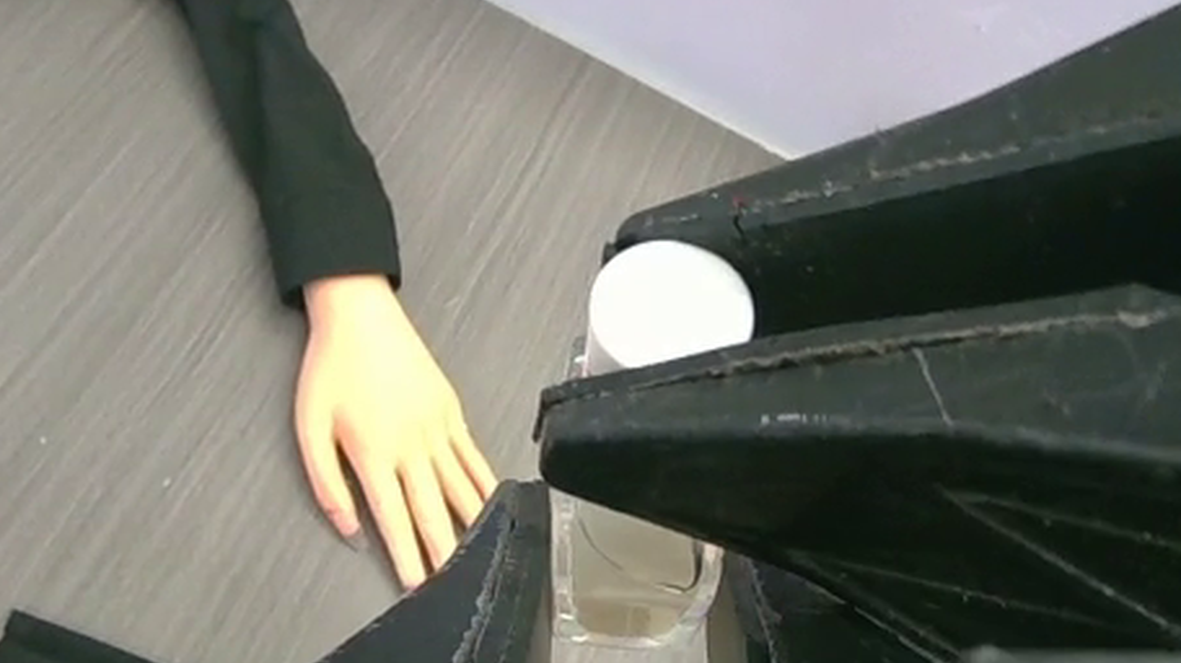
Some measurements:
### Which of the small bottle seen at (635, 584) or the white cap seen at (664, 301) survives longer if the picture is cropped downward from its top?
the small bottle

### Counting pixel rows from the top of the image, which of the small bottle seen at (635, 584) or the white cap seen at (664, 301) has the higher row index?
the small bottle

